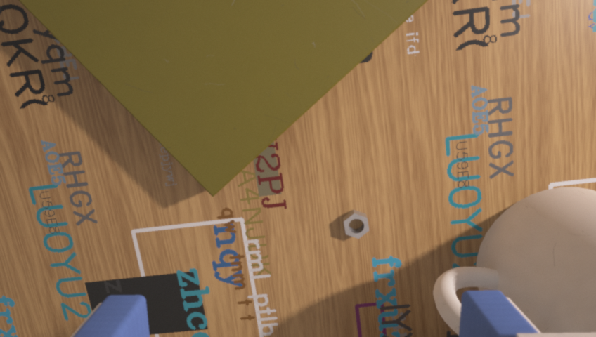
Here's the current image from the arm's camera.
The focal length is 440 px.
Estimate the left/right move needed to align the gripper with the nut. Roughly 3 cm right for the nut.
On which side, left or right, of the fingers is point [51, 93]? Looks like left.
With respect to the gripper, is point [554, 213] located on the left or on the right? Point [554, 213]? right.
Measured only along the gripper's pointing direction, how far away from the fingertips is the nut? 12 cm forward.
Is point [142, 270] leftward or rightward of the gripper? I'm going with left.
